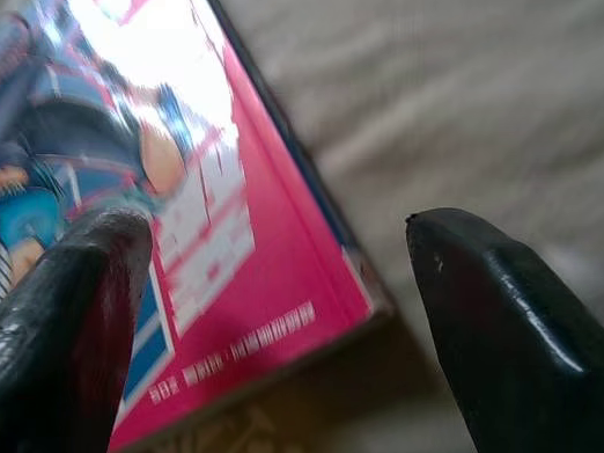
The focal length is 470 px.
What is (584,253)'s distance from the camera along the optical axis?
0.355ft

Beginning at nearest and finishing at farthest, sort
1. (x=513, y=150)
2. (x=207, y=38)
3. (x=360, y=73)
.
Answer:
(x=513, y=150) → (x=360, y=73) → (x=207, y=38)

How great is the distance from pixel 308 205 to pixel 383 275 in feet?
0.091

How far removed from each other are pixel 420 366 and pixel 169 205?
0.086 metres

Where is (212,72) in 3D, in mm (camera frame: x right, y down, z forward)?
(-32, -54, 158)

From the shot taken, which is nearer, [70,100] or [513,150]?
[513,150]

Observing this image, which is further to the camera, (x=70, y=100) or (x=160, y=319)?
(x=70, y=100)

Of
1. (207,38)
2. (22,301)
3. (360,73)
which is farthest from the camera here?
(207,38)

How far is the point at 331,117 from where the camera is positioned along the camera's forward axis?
0.139m

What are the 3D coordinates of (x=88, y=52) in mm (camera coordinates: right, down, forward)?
(-90, -73, 186)

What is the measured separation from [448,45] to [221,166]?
3.04 inches

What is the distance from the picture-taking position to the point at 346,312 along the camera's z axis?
0.113m

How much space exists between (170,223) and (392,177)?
0.221ft

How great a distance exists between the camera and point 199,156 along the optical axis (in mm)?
146

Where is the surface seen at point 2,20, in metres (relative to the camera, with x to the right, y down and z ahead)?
(-0.153, -0.105, 0.222)

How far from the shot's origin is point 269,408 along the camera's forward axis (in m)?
0.116

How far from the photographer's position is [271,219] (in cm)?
12.9

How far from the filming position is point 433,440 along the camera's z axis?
0.341 ft

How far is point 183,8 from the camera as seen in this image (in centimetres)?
17.5

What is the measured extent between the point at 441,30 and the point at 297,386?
4.37 inches

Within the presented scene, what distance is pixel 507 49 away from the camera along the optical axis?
0.430 feet

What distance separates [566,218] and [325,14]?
101 mm

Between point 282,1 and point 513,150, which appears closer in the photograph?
point 513,150
